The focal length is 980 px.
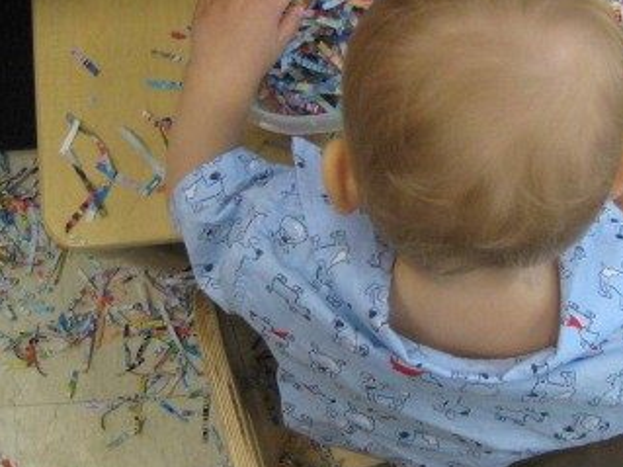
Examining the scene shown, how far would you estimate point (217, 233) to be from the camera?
2.98 ft

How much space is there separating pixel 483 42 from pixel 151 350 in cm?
114

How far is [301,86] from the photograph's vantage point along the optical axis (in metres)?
0.97

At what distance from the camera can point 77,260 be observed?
5.53ft

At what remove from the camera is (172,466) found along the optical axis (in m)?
1.65

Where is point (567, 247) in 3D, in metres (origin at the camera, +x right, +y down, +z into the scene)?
(0.19, 0.01, 0.72)

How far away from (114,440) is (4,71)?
2.15 ft

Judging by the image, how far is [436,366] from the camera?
793 millimetres

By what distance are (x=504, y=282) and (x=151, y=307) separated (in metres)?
0.96

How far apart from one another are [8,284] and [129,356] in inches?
9.3

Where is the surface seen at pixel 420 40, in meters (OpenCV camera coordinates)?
(0.07, -0.13, 0.63)

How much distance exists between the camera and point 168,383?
1.64 meters

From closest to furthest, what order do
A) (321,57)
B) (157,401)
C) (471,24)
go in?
(471,24) → (321,57) → (157,401)

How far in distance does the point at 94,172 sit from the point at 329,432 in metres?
0.37

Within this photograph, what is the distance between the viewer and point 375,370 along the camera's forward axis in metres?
0.84

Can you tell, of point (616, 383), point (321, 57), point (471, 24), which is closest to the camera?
point (471, 24)

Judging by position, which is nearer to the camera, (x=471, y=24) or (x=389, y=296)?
(x=471, y=24)

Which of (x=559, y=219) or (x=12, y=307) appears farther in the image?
(x=12, y=307)

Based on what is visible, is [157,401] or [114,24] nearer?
[114,24]

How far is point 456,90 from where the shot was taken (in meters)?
0.62

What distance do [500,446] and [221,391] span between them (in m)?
0.27

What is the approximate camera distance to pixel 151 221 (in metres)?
0.98

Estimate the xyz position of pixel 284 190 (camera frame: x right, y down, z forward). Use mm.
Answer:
(-25, -40, 902)
